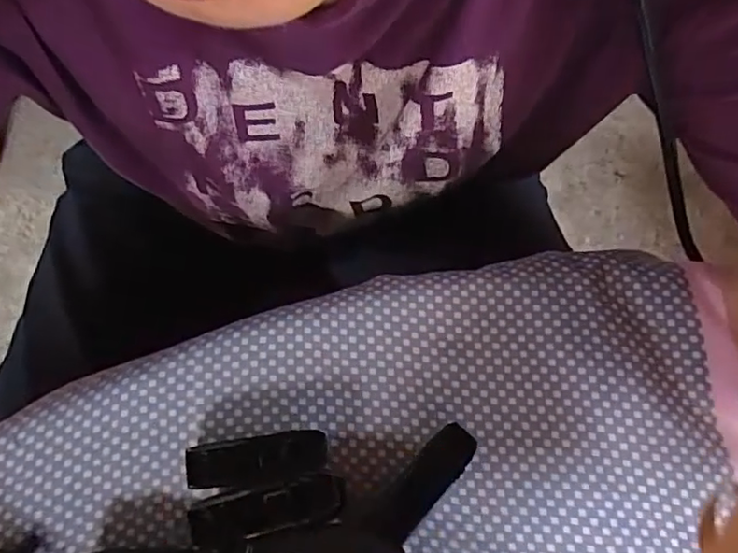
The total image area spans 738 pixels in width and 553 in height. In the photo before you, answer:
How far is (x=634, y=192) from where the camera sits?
1.121 metres

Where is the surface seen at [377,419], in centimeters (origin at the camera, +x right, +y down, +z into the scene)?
(0.4, 6.0, 24.9)

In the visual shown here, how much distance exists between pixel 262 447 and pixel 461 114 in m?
0.164

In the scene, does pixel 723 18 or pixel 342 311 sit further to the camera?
pixel 342 311

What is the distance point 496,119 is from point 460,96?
0.096ft

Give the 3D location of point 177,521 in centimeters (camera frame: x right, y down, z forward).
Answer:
(-7.8, 10.0, 24.0)

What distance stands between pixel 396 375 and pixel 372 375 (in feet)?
0.034

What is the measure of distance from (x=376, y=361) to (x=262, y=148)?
126 mm

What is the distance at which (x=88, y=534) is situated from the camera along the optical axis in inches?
9.33

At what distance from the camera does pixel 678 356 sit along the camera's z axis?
0.255m

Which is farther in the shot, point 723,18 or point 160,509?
point 160,509

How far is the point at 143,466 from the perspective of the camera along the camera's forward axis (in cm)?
24.4

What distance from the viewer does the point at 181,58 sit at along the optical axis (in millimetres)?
241

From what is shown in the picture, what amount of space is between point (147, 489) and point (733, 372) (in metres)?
0.251

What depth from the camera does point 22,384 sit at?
415mm

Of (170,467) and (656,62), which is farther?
(170,467)

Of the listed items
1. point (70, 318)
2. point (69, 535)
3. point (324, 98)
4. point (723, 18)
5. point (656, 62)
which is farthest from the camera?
point (70, 318)

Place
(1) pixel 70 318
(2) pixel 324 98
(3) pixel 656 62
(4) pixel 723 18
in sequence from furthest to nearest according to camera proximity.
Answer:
(1) pixel 70 318 → (2) pixel 324 98 → (3) pixel 656 62 → (4) pixel 723 18

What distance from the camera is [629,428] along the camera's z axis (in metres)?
0.245

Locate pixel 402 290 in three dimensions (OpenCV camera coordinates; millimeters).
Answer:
(15, 6, 267)

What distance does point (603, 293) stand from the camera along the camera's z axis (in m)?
0.264

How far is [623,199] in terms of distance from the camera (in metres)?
1.115

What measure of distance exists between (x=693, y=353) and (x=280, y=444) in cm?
17.9
